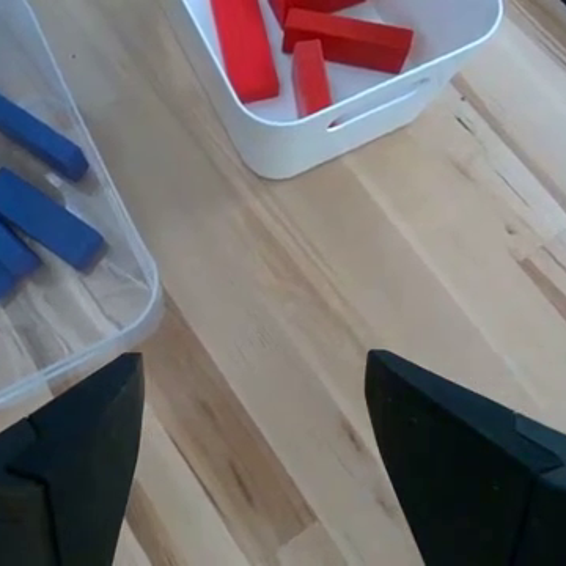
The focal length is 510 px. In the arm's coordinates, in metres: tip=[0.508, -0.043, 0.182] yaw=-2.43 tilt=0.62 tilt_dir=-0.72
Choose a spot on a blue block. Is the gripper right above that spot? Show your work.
Blue block: pixel (30, 132)
Where the gripper would land: (264, 401)
Gap right in the picture: about -0.135 m
Gap up in the picture: about 0.155 m
Picture right, in the arm's axes = (cos(yaw), sin(yaw)) = (cos(-2.43), sin(-2.43)) = (-0.757, -0.653)
Picture up, in the arm's axes = (-sin(yaw), cos(yaw)) = (0.653, -0.757)
Move = gap right * picture right + gap up * picture up = -0.135 * (-0.757, -0.653) + 0.155 * (0.653, -0.757) = (0.203, -0.029) m
New position = tip + move = (0.508, -0.043) + (0.203, -0.029) = (0.711, -0.072) m
Length of the move = sqrt(0.203^2 + (-0.029)^2) = 0.205 m
Lined up (within 0.02 m)? 0.205 >= 0.02, so no
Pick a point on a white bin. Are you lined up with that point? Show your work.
White bin: pixel (285, 143)
Where the gripper would land: (264, 401)
Gap right in the picture: about 0.013 m
Gap up in the picture: about 0.124 m
Picture right, in the arm's axes = (cos(yaw), sin(yaw)) = (cos(-2.43), sin(-2.43)) = (-0.757, -0.653)
Picture up, in the arm's axes = (-sin(yaw), cos(yaw)) = (0.653, -0.757)
Move = gap right * picture right + gap up * picture up = 0.013 * (-0.757, -0.653) + 0.124 * (0.653, -0.757) = (0.071, -0.102) m
New position = tip + move = (0.508, -0.043) + (0.071, -0.102) = (0.579, -0.145) m
Length of the move = sqrt(0.071^2 + (-0.102)^2) = 0.124 m
Lined up (within 0.02 m)? 0.124 >= 0.02, so no
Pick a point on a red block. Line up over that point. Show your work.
Red block: pixel (362, 44)
Where the gripper would land: (264, 401)
Gap right in the picture: about 0.064 m
Gap up in the picture: about 0.206 m
Picture right, in the arm's axes = (cos(yaw), sin(yaw)) = (cos(-2.43), sin(-2.43)) = (-0.757, -0.653)
Picture up, in the arm's axes = (-sin(yaw), cos(yaw)) = (0.653, -0.757)
Move = gap right * picture right + gap up * picture up = 0.064 * (-0.757, -0.653) + 0.206 * (0.653, -0.757) = (0.086, -0.198) m
New position = tip + move = (0.508, -0.043) + (0.086, -0.198) = (0.594, -0.241) m
Length of the move = sqrt(0.086^2 + (-0.198)^2) = 0.216 m
Lined up already (within 0.02 m)? 0.216 >= 0.02, so no
